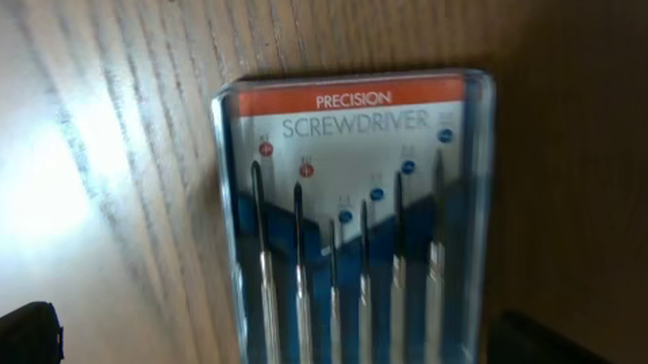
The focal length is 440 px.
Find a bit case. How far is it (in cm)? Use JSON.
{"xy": [333, 133], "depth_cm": 12.7}
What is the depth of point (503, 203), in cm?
13.3
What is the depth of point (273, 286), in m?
0.135
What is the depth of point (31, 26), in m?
0.122
